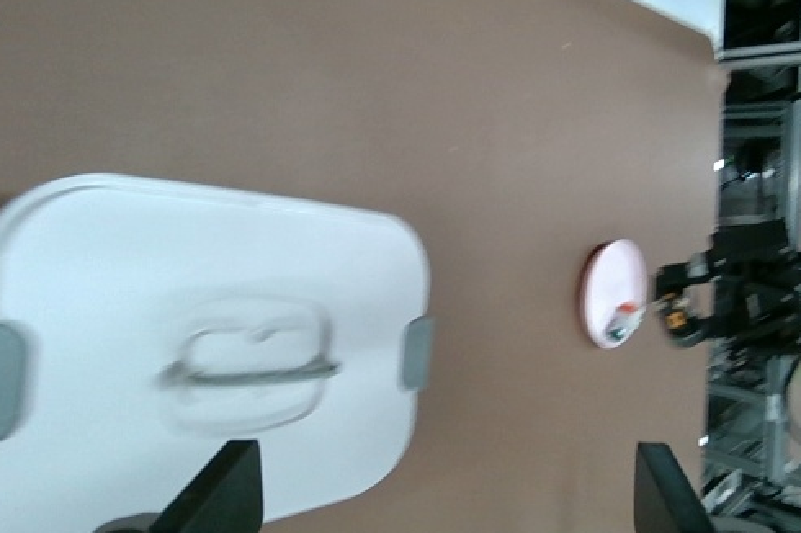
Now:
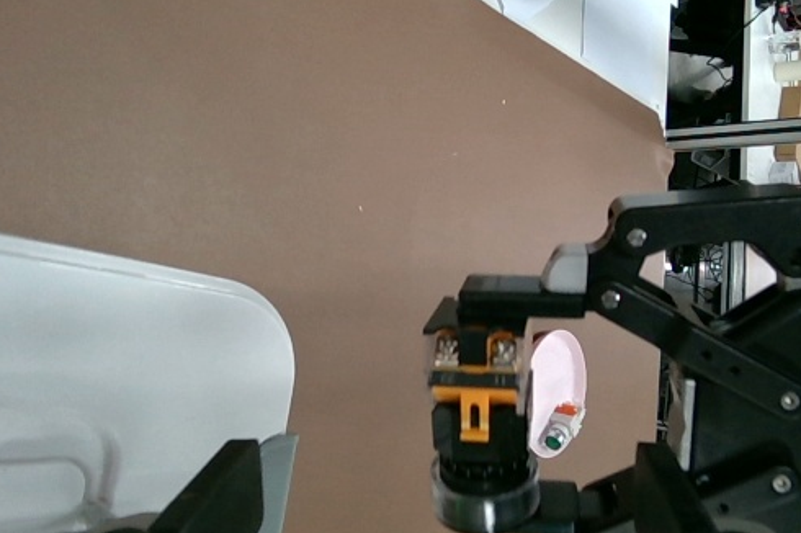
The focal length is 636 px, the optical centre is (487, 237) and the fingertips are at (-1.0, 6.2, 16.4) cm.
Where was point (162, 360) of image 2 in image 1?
[347, 267]
